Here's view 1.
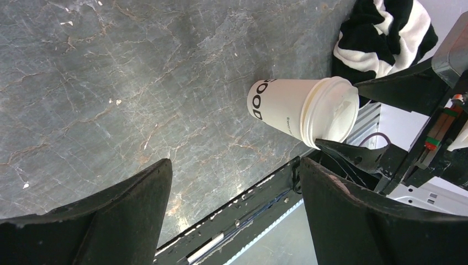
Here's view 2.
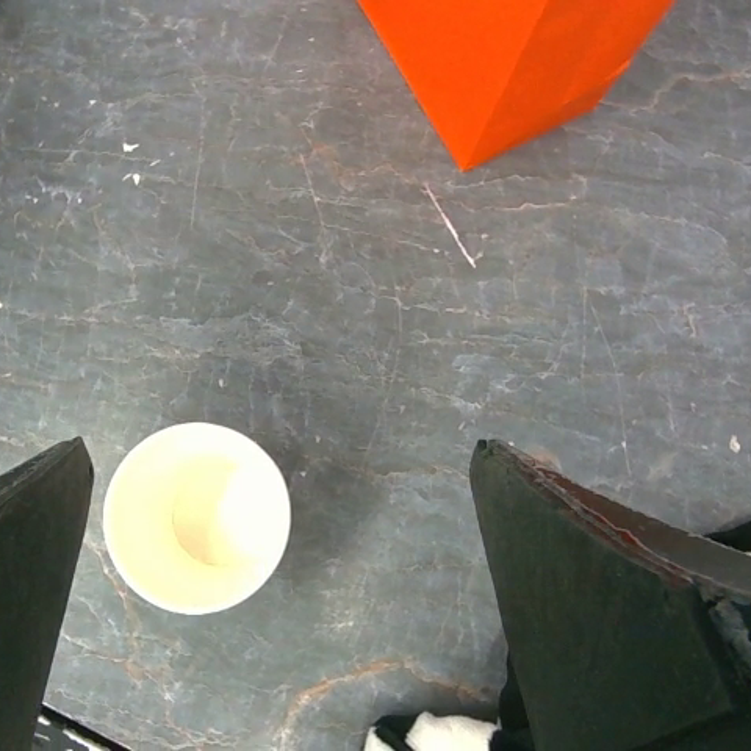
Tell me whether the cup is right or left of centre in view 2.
left
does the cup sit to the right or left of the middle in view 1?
right
